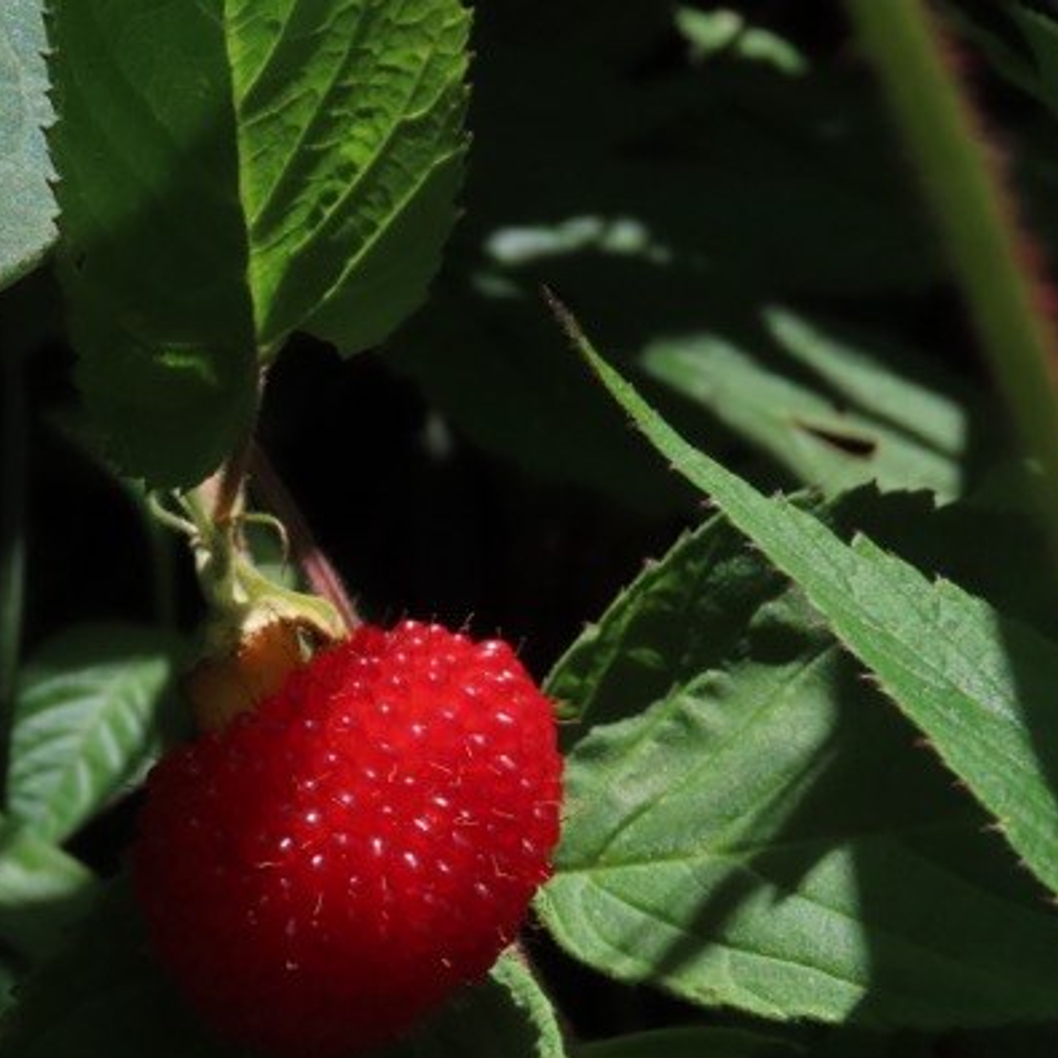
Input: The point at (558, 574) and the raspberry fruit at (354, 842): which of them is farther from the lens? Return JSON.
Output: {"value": "point at (558, 574)"}
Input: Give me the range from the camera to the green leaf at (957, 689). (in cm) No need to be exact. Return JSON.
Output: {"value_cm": 13}
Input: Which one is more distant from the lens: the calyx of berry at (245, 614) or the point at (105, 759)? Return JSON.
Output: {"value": "point at (105, 759)"}
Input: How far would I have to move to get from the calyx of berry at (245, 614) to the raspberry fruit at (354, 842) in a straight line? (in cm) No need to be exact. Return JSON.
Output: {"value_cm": 1}
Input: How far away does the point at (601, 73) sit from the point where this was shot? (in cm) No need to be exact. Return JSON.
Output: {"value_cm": 20}
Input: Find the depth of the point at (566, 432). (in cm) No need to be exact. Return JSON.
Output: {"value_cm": 19}
